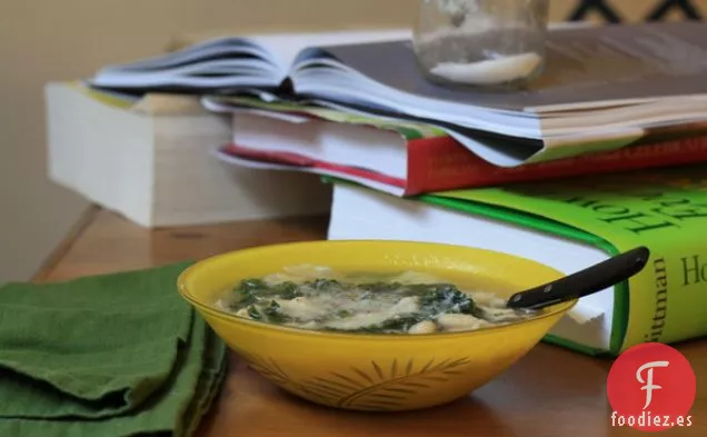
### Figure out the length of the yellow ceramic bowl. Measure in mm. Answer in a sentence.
The length of the yellow ceramic bowl is about 148 millimetres.

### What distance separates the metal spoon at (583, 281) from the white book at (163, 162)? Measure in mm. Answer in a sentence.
The white book at (163, 162) lies at a distance from the metal spoon at (583, 281) of about 407 millimetres.

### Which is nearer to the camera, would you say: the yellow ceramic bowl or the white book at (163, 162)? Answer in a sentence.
Of the two, the yellow ceramic bowl and the white book at (163, 162), the one nearest the camera is the yellow ceramic bowl.

